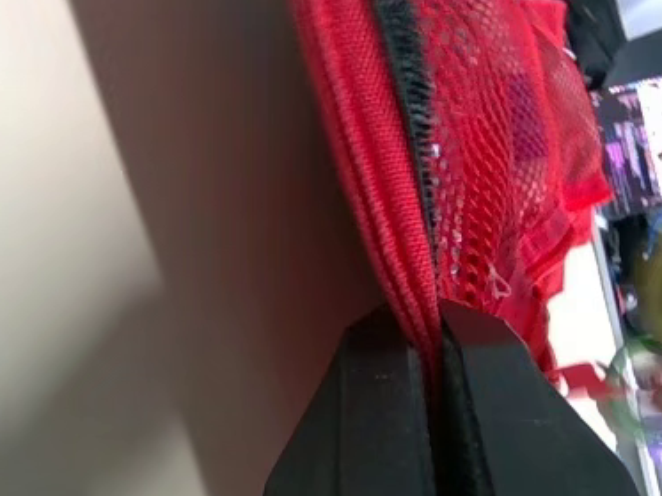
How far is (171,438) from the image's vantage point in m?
0.093

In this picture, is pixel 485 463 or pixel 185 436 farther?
pixel 185 436

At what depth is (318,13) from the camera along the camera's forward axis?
0.261ft

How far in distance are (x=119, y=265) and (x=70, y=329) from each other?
0.012 metres

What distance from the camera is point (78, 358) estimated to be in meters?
0.086

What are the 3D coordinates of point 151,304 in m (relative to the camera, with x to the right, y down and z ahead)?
(-0.025, 0.008, 0.097)

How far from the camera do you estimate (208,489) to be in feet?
0.316

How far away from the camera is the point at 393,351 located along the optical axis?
7.5 centimetres

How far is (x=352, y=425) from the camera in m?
0.067

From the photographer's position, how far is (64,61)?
0.098 m

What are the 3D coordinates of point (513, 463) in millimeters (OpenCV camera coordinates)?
(17, 20, 62)

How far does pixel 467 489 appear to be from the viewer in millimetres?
65

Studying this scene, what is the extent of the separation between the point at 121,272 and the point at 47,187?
0.048 feet

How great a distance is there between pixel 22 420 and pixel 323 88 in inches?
2.01

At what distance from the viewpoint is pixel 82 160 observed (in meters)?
0.095

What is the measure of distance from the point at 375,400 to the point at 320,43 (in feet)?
0.132

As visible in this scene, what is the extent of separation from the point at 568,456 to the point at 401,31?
0.169ft

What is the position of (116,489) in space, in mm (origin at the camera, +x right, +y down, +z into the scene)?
(-26, 30, 85)
